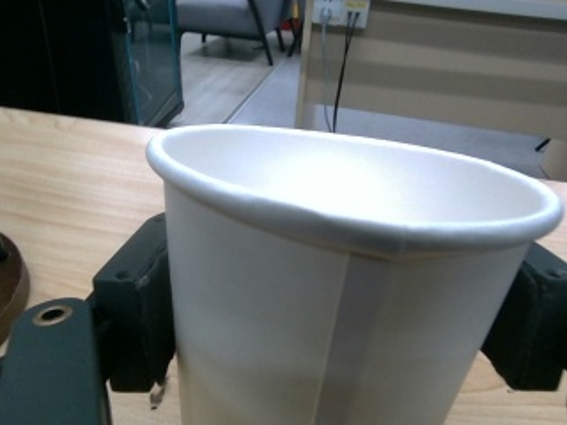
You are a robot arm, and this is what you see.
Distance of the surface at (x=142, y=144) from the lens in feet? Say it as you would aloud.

One foot

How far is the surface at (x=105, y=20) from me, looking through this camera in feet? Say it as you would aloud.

Four feet

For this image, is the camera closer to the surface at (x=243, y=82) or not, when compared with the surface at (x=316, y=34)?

No

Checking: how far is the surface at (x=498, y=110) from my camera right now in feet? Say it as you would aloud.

Four feet

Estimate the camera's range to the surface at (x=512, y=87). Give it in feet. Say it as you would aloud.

Four feet

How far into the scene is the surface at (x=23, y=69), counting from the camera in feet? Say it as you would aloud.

Four feet

